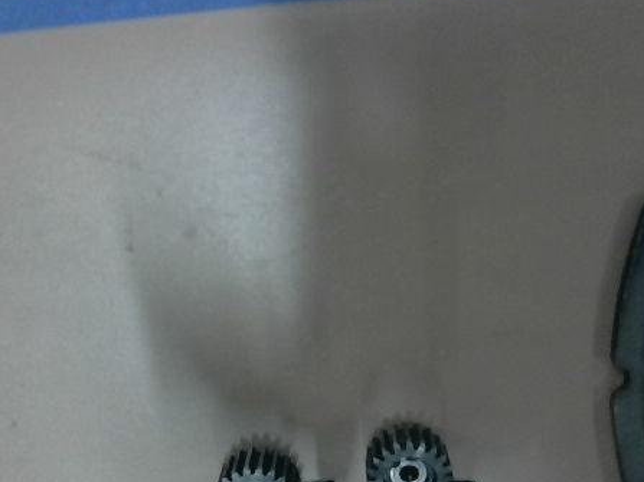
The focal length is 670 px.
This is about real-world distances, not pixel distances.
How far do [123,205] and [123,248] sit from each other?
1.0cm

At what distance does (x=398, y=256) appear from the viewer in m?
0.16

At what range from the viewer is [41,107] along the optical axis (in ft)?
0.51

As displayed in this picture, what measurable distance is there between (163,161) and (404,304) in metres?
0.07

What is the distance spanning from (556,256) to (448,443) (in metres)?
0.06

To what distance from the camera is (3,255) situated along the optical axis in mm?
163

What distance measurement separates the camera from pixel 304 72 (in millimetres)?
154

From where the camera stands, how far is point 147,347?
0.548 feet

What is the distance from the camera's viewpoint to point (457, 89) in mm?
154

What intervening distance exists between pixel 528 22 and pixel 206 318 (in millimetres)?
102

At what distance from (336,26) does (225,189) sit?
0.04 metres

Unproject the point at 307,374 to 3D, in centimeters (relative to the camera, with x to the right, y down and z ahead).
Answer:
(-0.4, 3.4, 16.8)

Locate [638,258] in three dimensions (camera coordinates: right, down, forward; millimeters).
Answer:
(76, 4, 158)

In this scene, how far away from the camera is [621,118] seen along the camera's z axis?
0.15 metres

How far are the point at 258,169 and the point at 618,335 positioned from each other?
0.318 feet

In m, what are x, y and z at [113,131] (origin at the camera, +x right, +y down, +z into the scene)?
(-0.048, -0.025, 0.157)

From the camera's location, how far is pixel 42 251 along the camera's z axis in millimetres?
163

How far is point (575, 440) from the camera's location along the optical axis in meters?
0.17
